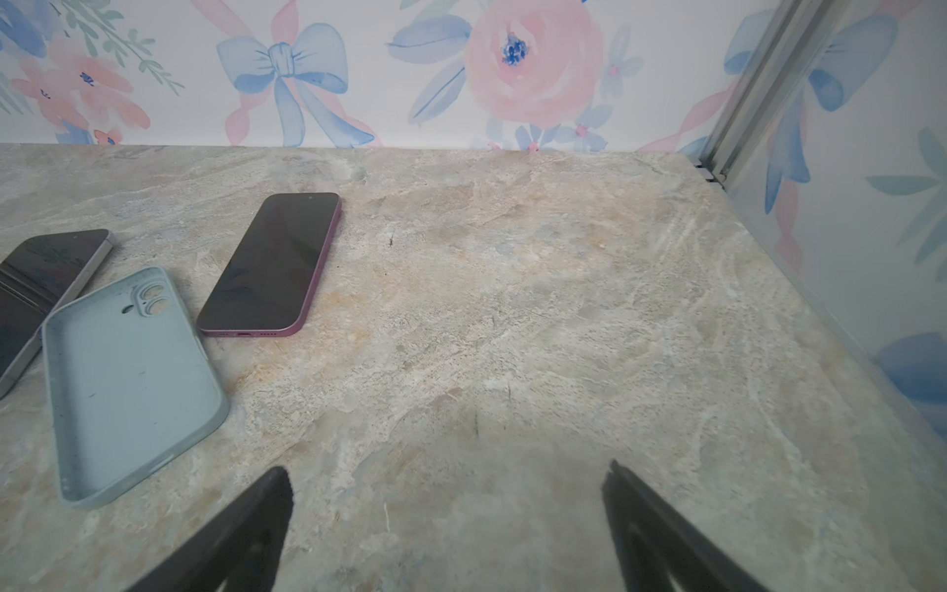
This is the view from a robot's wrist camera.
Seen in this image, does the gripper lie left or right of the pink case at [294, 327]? right
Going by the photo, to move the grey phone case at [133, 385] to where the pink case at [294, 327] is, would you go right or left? right
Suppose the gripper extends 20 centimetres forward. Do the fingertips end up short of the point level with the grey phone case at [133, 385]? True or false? false
